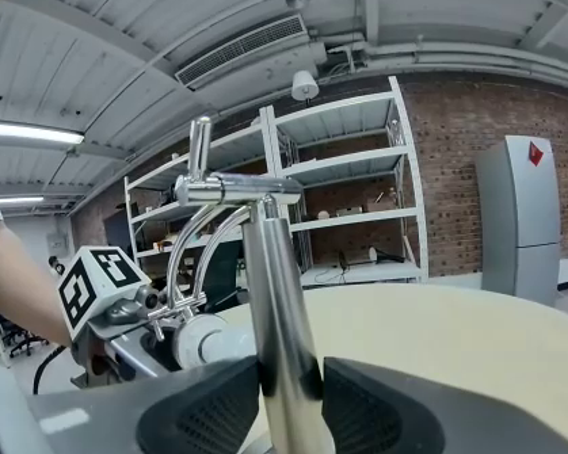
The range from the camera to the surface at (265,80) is 5.8 feet.
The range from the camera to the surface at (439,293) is 1.5 feet.
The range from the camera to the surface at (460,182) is 4.9 feet.
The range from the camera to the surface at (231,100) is 6.5 feet.
